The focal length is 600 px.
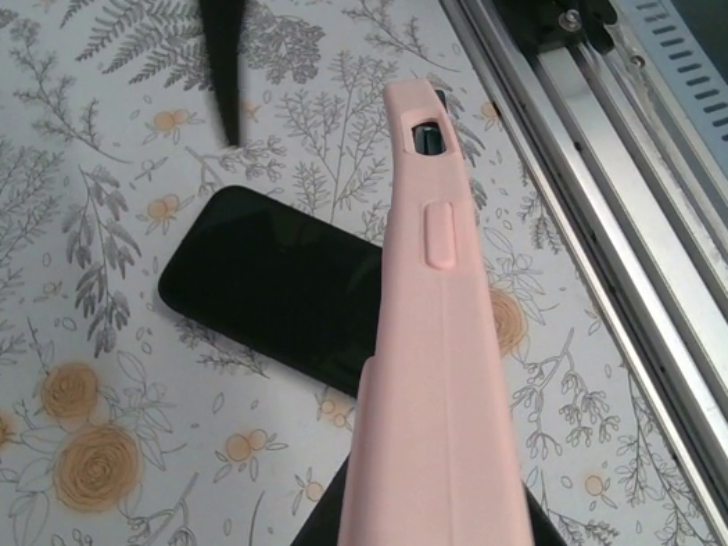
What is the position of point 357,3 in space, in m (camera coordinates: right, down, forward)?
(-0.004, -0.178, 0.394)

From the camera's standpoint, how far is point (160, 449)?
29.7cm

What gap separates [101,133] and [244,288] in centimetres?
13.4

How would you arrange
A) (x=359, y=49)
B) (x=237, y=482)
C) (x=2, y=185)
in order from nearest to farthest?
(x=237, y=482) → (x=2, y=185) → (x=359, y=49)

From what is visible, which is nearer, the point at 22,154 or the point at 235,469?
the point at 235,469

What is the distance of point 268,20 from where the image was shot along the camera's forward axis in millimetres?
389

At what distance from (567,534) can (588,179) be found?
19.6 cm

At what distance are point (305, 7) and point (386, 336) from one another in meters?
0.372

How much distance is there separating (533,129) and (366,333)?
6.53 inches

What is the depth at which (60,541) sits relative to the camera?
0.283 metres

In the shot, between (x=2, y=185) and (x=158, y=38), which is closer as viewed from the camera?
(x=2, y=185)

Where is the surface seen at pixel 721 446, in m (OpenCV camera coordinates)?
(0.182, 0.089, 0.291)

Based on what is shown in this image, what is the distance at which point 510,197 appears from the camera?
1.128 feet

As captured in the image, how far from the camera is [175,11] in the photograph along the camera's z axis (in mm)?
391

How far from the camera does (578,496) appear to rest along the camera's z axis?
286mm

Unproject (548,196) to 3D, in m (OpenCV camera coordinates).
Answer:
(0.109, -0.045, 0.346)

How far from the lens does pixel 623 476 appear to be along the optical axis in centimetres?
28.9

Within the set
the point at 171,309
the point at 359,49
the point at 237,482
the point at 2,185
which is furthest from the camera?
the point at 359,49

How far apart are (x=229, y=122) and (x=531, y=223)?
0.730ft

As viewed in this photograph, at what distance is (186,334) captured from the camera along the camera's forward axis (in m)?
0.317

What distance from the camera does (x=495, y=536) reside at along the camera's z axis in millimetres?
52

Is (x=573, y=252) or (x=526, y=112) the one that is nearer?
(x=573, y=252)

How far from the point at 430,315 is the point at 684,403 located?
289 mm
